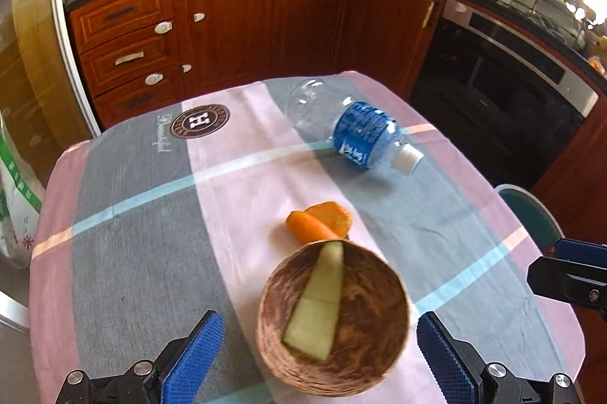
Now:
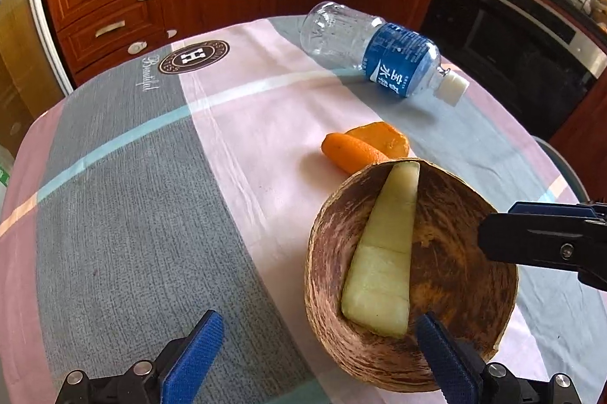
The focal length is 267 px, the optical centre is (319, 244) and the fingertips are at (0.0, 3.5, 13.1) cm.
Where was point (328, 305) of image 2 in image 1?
[275, 335]
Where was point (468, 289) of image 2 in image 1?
[379, 332]
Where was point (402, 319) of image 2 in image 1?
[325, 349]
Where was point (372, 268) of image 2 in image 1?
[308, 313]
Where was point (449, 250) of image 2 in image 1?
[368, 303]
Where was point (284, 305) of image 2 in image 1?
[247, 332]
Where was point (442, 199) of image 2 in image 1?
[363, 266]
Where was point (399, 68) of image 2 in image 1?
[360, 147]
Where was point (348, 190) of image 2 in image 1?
[291, 261]
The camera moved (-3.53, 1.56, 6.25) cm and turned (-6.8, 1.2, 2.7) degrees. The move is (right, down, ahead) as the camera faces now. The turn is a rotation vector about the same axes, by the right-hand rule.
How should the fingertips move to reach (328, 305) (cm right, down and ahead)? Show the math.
In image 1: (275, 335)
Lens distortion: small
Corrected for the turn = (275, 335) rotated by (6.8, -1.2, -2.7) degrees = (274, 303)
Parallax in x = 274 - 328 = -54 px
Pixels from centre = 274 - 319 = -45 px
Depth = (focal length × move right - pixels from centre × move ahead) / parallax = (267 × (-3.53) - (-45) × 6.25) / (-54) = (-942.51 - (-281.25)) / (-54) = -661.26 / (-54) = 12.2 cm
Right of the camera = (x - centre x) × depth / focal length = (328 - 319) × 12.2 / 267 = 0.4 cm
Down from the camera = (y - centre y) × depth / focal length = (305 - 244) × 12.2 / 267 = 2.8 cm
Offset = (right, down, depth) - fingertips = (0.4, 2.8, 12.2) - (0.0, 3.5, 13.1) = (0.4, -0.7, -0.9) cm
Between the fingers? yes
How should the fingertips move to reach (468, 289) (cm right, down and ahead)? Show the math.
In image 1: (379, 332)
Lens distortion: too large to triangulate
Estimated depth ≈ 11.6 cm
Right of the camera ≈ 7.4 cm
Down from the camera ≈ 2.2 cm
Offset = (right, down, depth) - fingertips = (7.4, 2.2, 11.6) - (0.0, 3.5, 13.1) = (7.4, -1.3, -1.5) cm
Between the fingers? no
